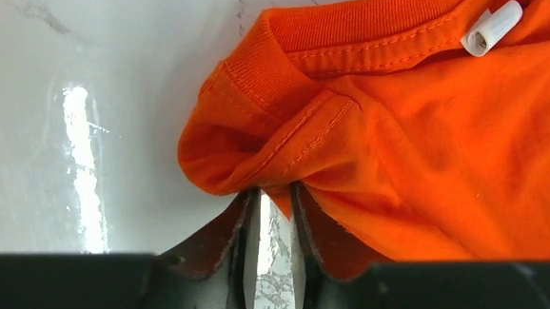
Q: gripper needs to line up with the orange cloth seen at (438, 150) — move left or right?
A: Right
Q: where is the orange cloth seen at (438, 150) relative to the small white tag seen at (491, 28) in camera left/right, up/down, forward/back terms?
A: 1.2 centimetres to the left, 4.6 centimetres down, 1.9 centimetres forward
